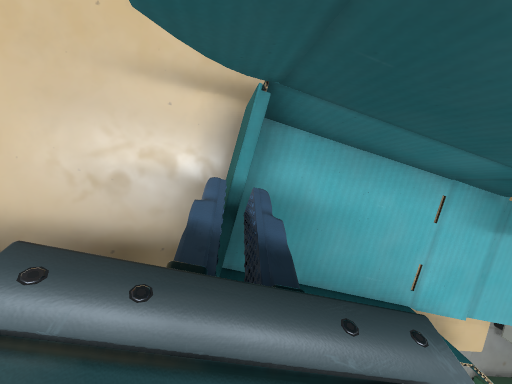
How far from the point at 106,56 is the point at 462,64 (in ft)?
0.808

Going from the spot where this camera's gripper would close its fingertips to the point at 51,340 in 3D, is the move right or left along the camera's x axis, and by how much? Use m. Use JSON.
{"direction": "left", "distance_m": 0.023}

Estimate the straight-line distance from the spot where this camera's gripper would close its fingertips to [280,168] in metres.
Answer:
0.105

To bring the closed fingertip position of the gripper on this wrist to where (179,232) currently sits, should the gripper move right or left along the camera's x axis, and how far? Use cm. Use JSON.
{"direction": "left", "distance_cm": 6.1}

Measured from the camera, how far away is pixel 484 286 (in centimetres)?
30.3

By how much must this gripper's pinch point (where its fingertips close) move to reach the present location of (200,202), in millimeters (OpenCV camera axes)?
(-13, 2, -37)

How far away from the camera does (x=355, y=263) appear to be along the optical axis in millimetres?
272

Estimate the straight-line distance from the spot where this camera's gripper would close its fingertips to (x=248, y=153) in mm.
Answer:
31

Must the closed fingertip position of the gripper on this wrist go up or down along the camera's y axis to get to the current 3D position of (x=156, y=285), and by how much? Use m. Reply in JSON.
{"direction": "down", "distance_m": 0.018}

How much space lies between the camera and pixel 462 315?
0.303m

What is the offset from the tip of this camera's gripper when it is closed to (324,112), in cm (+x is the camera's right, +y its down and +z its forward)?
(6.3, -6.2, 3.5)

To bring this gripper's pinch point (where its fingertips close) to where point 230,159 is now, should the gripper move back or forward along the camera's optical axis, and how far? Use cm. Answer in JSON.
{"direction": "forward", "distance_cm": 8.9}

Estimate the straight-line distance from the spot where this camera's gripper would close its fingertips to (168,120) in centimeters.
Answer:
12.2

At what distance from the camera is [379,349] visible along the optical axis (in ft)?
0.198

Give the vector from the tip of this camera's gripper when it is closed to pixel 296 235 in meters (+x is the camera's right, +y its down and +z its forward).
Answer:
(0.053, 0.041, 0.105)

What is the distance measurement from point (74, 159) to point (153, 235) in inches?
3.71

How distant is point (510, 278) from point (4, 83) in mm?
556

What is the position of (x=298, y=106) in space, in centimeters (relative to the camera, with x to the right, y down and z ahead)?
(3.2, -6.4, 18.9)

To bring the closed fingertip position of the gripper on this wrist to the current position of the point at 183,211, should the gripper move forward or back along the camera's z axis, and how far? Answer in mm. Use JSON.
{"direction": "forward", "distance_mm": 88}

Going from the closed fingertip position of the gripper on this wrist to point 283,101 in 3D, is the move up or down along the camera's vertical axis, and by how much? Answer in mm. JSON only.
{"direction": "up", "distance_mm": 70}
